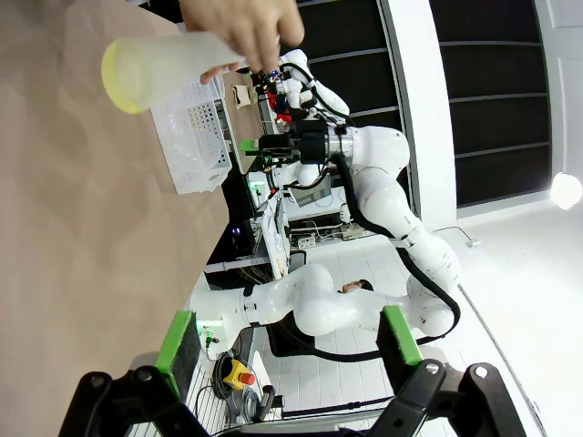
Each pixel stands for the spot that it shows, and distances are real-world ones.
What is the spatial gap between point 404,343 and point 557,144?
21.182 ft

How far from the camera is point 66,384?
0.833ft

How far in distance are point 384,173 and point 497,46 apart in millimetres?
4977

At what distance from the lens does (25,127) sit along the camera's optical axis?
10.08 inches

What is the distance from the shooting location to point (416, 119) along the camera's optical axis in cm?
410.7

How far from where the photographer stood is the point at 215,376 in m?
0.899

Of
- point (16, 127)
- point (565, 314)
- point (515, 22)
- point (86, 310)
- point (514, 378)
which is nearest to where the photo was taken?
point (16, 127)

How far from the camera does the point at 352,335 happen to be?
3169 millimetres

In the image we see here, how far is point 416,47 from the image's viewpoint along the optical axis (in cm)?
373.2

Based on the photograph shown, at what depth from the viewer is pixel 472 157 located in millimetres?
4418

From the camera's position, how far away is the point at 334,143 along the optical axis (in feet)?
2.088

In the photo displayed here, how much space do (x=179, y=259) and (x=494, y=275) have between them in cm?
398.5

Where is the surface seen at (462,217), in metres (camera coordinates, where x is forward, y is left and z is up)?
(4.765, -2.731, 0.116)

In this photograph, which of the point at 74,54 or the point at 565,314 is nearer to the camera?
the point at 74,54

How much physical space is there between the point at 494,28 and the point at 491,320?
4.114 metres

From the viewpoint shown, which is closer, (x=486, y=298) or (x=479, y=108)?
(x=486, y=298)

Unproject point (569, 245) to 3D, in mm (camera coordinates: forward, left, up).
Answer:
(3468, -3965, -298)
